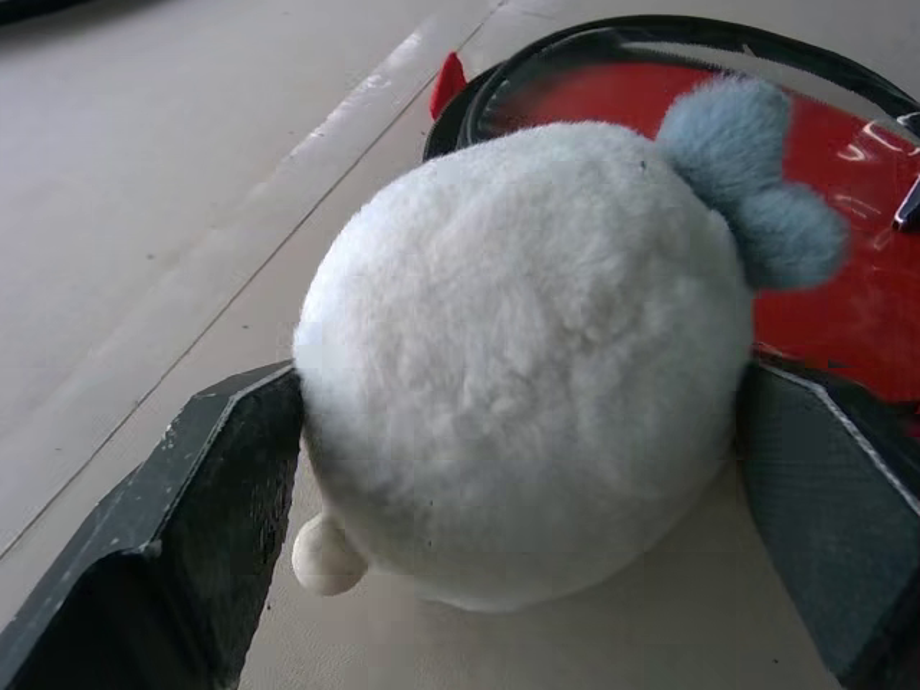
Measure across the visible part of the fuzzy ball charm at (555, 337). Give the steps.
Physical span ~ 6.7 cm
Endpoints: (504, 137), (615, 571)
Apparent span = sqrt((615 - 504)**2 + (571 - 137)**2) = 448 px
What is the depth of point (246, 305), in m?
0.141
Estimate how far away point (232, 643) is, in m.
0.068
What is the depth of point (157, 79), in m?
0.193
